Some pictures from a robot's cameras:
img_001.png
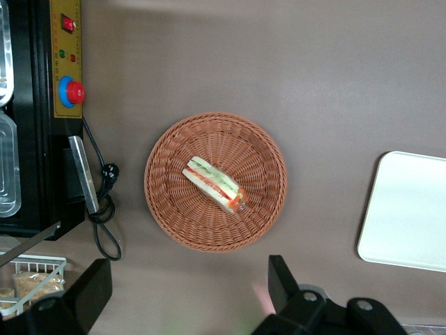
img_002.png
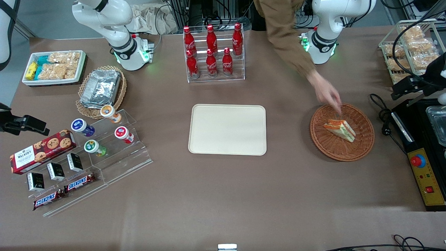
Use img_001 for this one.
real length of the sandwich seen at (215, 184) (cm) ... 15
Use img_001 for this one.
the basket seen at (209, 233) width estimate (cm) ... 29
